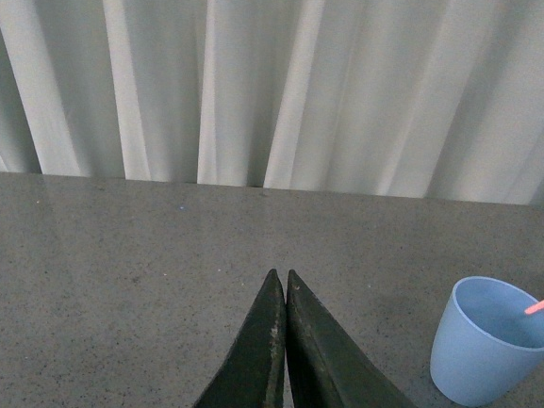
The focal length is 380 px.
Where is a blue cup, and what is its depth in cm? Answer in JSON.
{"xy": [483, 350], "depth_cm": 29.2}
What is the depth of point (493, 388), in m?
0.311
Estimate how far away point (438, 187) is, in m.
0.659
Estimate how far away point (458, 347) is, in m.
0.311
